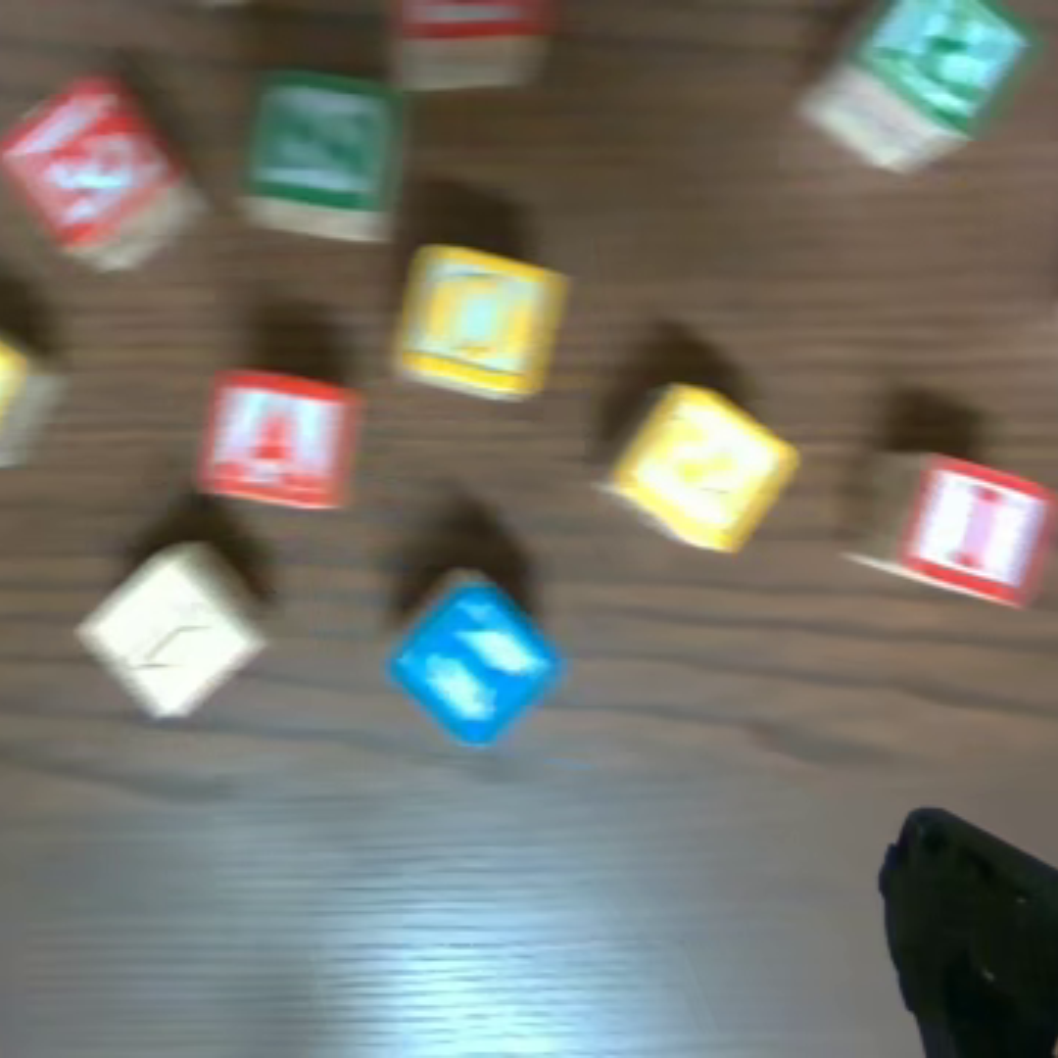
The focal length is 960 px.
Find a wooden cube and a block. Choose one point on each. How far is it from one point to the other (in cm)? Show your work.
Wooden cube: pixel (327, 130), depth: about 21.9 cm
Block: pixel (171, 633), depth: about 22.7 cm
Offset in the image plane: about 12.2 cm
Depth offset = 22.7 - 21.9 = 0.8 cm
Distance = sqrt(offset in the image plane^2 + depth offset^2) = sqrt(12.2^2 + 0.8^2) = 12.2 cm
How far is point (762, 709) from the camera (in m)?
0.262
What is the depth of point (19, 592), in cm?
25.6
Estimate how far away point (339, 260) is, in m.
0.251
